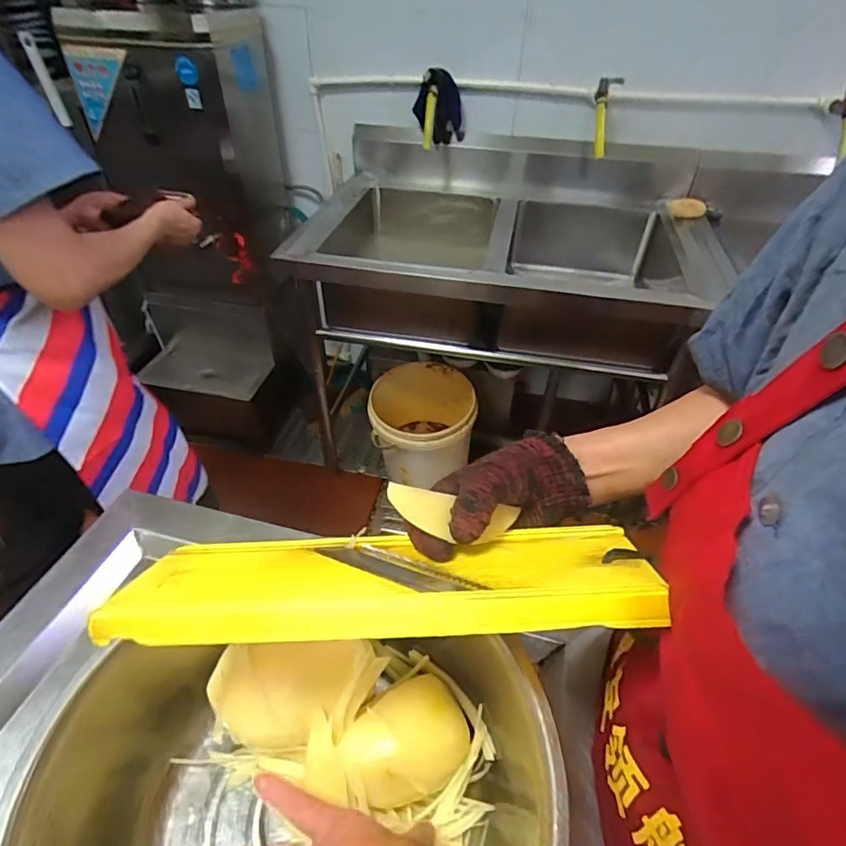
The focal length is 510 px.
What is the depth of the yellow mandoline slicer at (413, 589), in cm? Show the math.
Edge pixels: (94, 611), (667, 585)
Physical span ≈ 38.2 cm
Apparent span = √((667 − 94)² + (611 − 585)²) = 574 px
Distance from the camera = focal length × physical span / apparent span = 510 × 38.2 / 574 = 33.9 cm
